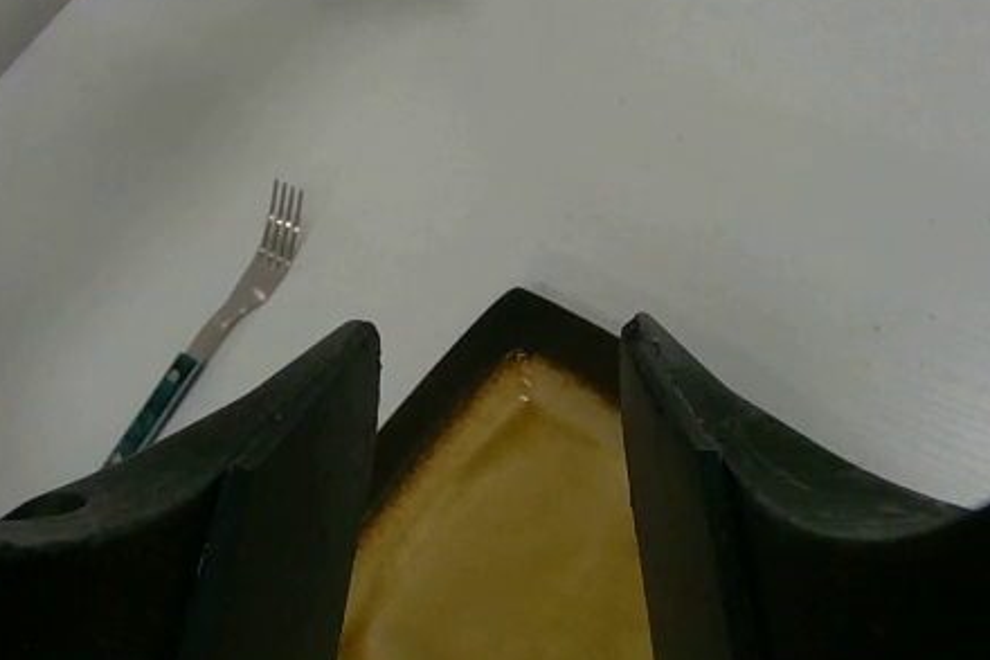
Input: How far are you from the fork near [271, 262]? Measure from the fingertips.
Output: Something like 33.6 centimeters.
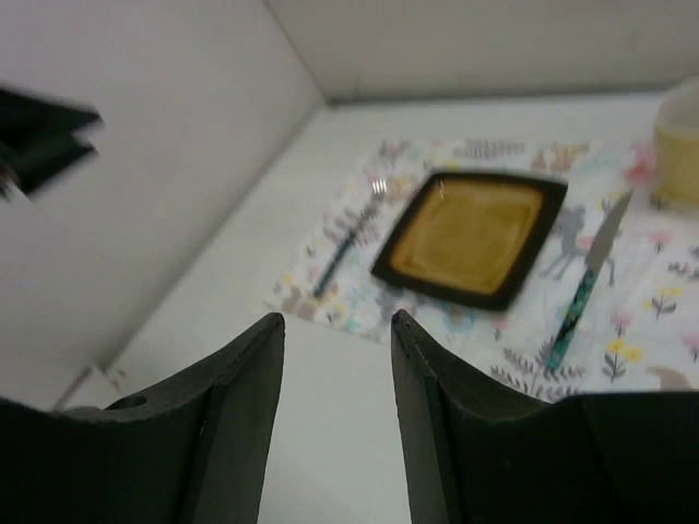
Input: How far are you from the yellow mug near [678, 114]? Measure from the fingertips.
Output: Something like 43.9 centimeters.
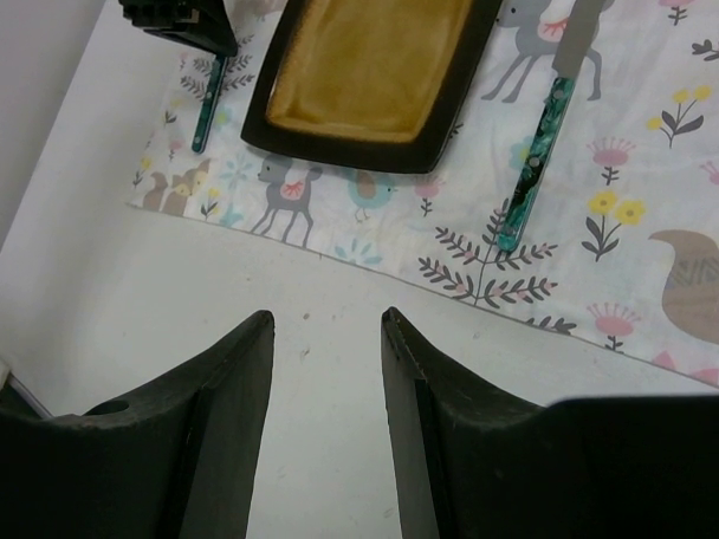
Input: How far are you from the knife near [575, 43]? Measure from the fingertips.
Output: Something like 26.0 centimeters.
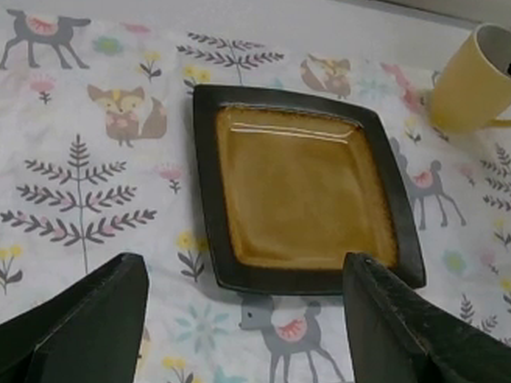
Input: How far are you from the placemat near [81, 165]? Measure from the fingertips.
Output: Something like 35.6 centimeters.
